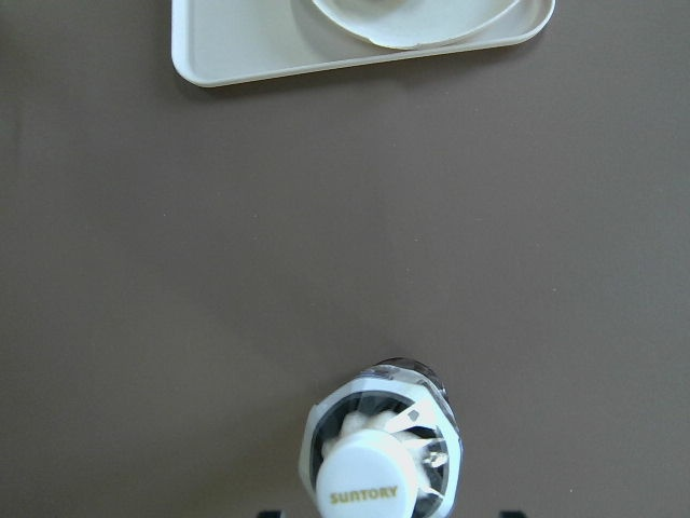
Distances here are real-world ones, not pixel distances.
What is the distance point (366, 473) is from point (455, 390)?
0.641 ft

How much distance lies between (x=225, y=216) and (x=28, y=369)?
20.2 centimetres

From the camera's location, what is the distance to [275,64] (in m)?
0.408

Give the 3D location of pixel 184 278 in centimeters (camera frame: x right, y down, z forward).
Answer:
(-12.7, 1.7, 39.2)

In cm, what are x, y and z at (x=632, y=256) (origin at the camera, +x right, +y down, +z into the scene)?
(19.6, -0.1, 34.1)

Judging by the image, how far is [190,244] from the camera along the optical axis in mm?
396

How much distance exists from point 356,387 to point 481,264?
0.595 ft

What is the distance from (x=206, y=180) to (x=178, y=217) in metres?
0.037

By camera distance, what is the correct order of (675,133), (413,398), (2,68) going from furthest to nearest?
(2,68)
(675,133)
(413,398)

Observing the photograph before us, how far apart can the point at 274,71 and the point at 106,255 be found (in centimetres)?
20.2

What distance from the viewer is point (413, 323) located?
0.357 m

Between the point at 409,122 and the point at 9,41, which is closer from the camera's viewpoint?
the point at 409,122

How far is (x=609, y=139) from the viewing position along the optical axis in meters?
0.357

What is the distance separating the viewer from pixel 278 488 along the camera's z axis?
0.354 m

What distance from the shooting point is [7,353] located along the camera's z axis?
1.332ft

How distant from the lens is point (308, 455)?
8.14 inches

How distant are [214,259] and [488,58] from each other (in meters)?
0.262

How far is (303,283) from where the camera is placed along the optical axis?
37.6cm

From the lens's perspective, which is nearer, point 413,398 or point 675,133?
point 413,398

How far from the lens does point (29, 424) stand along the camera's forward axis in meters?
0.392

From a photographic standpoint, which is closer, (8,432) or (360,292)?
(360,292)

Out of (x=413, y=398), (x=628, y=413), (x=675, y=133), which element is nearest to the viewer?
(x=413, y=398)

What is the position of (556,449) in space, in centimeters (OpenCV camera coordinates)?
(13.9, 12.7, 32.9)
